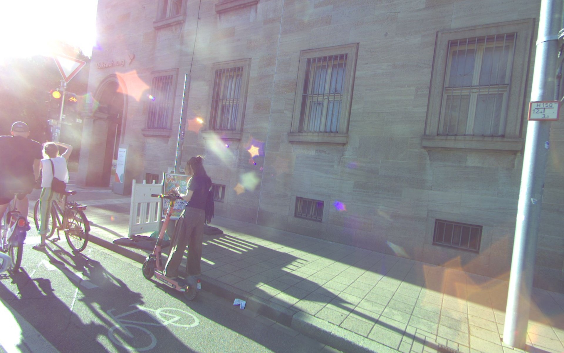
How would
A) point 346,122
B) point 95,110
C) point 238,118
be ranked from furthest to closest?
point 95,110 → point 238,118 → point 346,122

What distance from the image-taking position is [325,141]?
24.0 ft

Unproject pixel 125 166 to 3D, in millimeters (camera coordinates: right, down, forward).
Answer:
(-6131, -670, 11284)

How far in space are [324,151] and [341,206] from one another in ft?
4.62

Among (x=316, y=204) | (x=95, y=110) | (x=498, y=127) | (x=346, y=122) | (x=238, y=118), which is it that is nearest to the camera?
(x=498, y=127)

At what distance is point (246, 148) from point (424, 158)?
4879 millimetres

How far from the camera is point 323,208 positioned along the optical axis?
7467 millimetres

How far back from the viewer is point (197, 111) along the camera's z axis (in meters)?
9.95

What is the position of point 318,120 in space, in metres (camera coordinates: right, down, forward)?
(0.95, -1.67, 7.91)

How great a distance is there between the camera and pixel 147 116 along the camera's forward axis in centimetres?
1131

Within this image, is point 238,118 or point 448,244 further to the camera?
point 238,118

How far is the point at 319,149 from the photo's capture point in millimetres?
7499

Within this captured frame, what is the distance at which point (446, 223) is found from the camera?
6013 millimetres

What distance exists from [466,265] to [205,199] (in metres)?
5.17

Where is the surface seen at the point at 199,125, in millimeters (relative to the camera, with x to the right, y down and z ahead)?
(-2824, -1910, 9824)

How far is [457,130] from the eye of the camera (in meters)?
5.95

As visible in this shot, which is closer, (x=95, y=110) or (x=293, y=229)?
(x=293, y=229)

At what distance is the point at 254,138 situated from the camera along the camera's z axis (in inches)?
338

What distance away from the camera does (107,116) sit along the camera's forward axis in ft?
45.8

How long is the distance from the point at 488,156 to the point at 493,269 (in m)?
2.09

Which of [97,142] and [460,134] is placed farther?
[97,142]

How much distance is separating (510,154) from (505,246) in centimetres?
167

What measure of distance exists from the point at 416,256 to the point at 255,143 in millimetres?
5125
